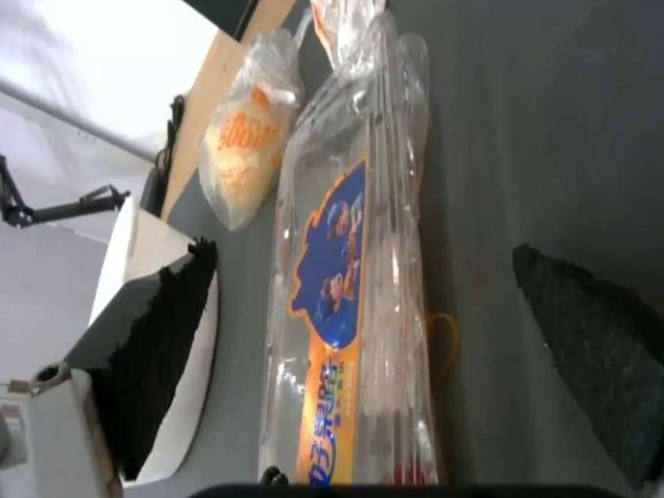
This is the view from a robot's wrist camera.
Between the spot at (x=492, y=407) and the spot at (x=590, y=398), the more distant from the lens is the spot at (x=492, y=407).
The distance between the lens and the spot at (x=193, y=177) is 57.2 centimeters.
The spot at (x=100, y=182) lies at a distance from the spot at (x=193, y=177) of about 53.0 centimeters.
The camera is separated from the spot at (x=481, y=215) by 16.7 centimeters.
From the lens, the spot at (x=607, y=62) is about 13.8 centimeters away.
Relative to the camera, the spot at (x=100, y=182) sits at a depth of 93.1 centimeters.
